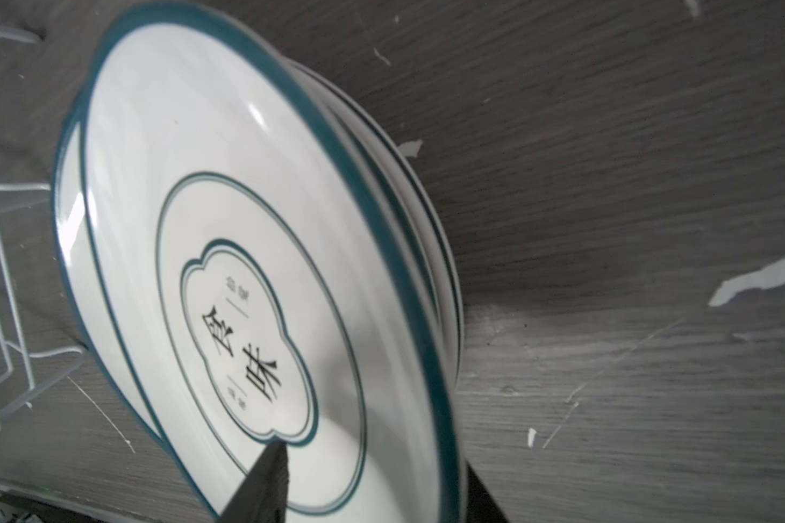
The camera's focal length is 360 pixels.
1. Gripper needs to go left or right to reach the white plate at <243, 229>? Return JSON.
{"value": "left"}
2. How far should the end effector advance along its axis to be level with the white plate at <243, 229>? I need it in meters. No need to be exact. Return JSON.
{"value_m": 0.03}
